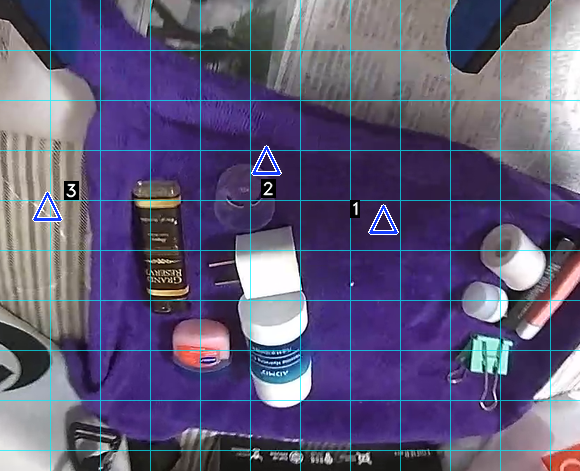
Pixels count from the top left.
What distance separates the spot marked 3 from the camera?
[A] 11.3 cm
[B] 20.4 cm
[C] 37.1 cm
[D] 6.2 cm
[B] 20.4 cm

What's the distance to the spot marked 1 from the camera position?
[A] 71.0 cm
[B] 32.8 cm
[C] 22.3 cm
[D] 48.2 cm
[C] 22.3 cm

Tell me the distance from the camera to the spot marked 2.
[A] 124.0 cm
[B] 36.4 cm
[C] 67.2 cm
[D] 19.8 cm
[D] 19.8 cm

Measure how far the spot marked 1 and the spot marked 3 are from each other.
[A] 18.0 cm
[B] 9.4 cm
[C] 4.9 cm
[A] 18.0 cm

